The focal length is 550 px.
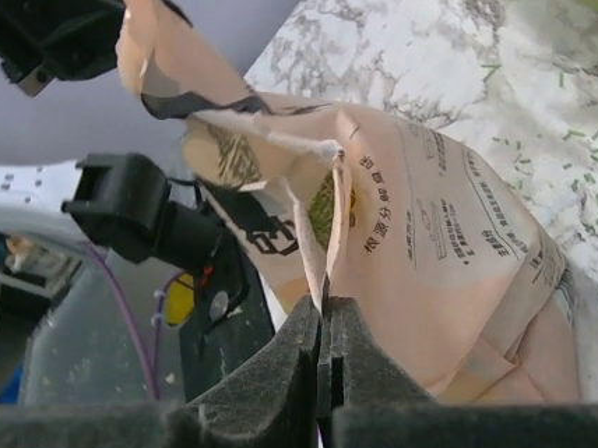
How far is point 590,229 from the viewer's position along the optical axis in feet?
0.910

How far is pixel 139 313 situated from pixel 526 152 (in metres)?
0.523

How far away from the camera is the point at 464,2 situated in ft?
1.450

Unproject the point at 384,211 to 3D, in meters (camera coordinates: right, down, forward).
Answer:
(0.029, -0.004, 0.182)

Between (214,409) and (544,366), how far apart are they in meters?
0.207

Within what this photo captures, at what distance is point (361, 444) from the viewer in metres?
0.032

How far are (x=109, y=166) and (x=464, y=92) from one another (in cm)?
32.4

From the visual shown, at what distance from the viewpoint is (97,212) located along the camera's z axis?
0.501 meters

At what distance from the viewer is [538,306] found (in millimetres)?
236

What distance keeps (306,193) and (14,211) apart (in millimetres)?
436

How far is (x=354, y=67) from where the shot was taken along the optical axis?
0.536 meters

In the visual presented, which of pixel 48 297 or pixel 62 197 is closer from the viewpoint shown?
pixel 62 197

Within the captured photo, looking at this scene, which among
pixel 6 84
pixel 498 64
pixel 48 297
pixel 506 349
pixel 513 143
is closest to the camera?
pixel 506 349

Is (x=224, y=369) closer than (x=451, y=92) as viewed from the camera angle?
No

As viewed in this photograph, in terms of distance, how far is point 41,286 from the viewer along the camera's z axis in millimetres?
2643

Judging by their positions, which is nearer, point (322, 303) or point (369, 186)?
point (322, 303)

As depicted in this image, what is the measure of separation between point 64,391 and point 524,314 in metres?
0.735

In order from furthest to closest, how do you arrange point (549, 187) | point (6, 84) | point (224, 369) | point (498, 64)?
point (6, 84)
point (224, 369)
point (498, 64)
point (549, 187)

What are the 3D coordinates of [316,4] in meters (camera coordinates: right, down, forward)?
(0.022, -0.262, 0.664)

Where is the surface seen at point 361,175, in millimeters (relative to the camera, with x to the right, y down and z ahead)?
(21, -16, 183)

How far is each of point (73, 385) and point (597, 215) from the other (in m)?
0.719

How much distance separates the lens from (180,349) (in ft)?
1.888

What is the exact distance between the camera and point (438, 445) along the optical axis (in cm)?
3.2
